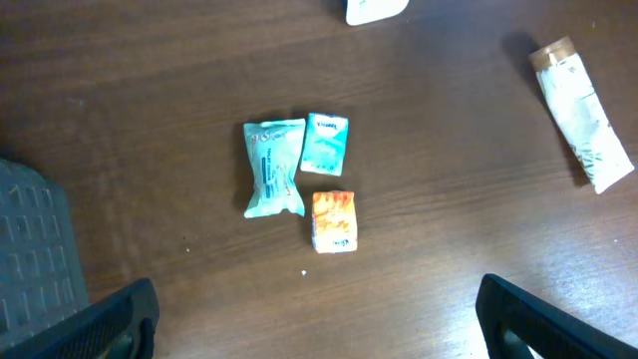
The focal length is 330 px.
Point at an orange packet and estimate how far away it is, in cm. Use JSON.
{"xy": [333, 203], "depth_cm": 40.7}
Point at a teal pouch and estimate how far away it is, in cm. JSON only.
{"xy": [326, 135], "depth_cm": 41.1}
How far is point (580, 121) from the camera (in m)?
0.434
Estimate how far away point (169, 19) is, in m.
0.440
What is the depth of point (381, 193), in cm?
44.0
